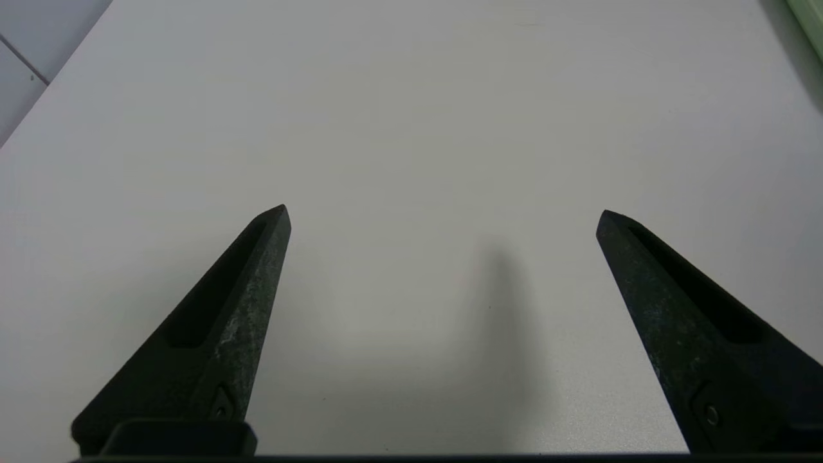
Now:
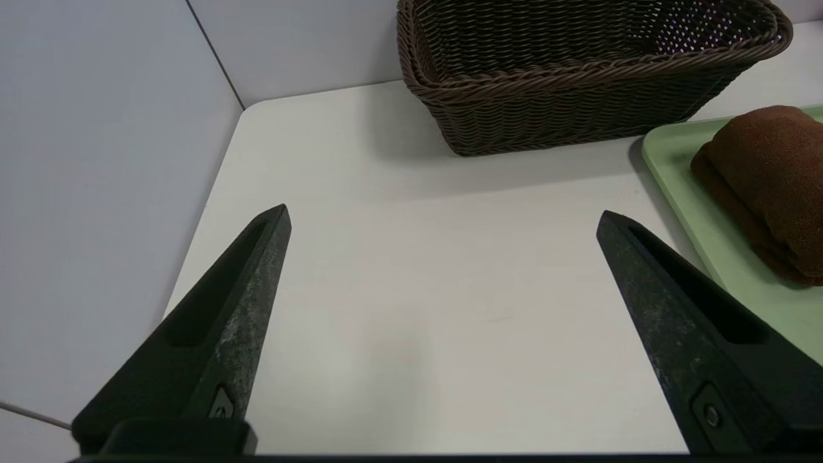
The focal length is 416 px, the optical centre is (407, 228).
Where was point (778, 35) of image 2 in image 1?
out of view
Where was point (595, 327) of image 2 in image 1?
[637, 50]
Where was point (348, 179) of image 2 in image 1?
out of view
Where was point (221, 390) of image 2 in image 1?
on the gripper
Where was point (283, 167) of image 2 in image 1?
out of view
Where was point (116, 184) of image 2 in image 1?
out of view
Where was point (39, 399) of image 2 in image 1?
out of view
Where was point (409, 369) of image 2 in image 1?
[408, 60]
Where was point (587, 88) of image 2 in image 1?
out of view
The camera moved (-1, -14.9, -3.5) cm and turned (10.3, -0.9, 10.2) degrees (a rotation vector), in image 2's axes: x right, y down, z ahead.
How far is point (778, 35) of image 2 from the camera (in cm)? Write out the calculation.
Same point in image 1: out of view, so can't triangulate
Estimated depth: about 30.7 cm
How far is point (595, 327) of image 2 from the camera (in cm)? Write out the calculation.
Same point in image 1: (637, 50)
Lens distortion: small
Corrected for the turn = (637, 50) rotated by (-10.3, 0.9, -10.2) degrees = (603, 96)
Disparity in y = 96 - 327 = -231 px
Pixels from centre = 96 - 228 = -132 px
Depth = (focal length * move down - pixels from centre * move ahead) / disparity = (416 * (-14.9) - (-132) * (-3.5)) / (-231) = (-6198.4 - 462) / (-231) = -6660.4 / (-231) = 28.8 cm
